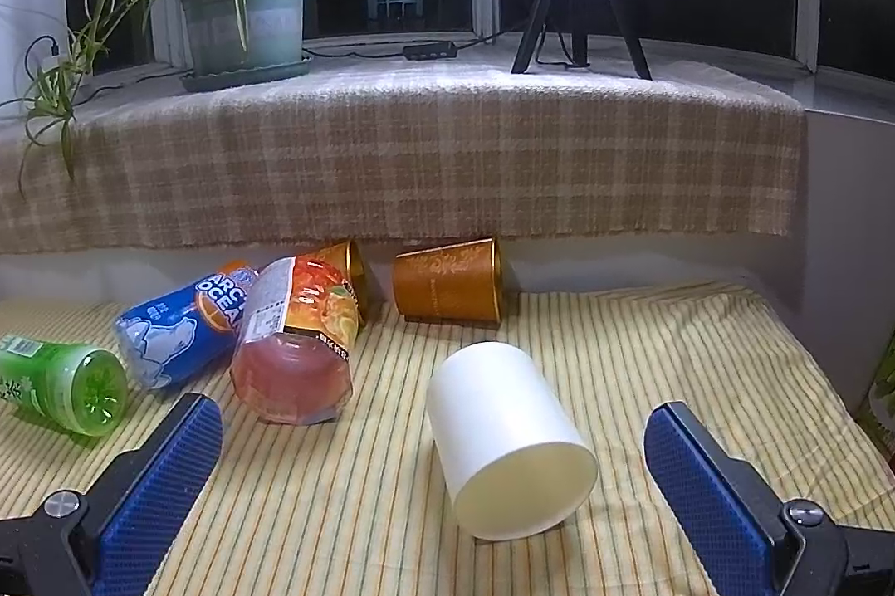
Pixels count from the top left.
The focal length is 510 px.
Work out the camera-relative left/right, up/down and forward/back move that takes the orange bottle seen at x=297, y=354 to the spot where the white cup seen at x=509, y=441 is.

right 118 millimeters / down 25 millimeters / back 75 millimeters

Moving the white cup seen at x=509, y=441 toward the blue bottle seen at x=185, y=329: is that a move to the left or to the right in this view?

left

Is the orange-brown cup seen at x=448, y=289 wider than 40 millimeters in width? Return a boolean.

true

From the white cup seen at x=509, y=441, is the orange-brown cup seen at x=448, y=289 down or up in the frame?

up

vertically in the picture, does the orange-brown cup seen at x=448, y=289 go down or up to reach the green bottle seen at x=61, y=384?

down

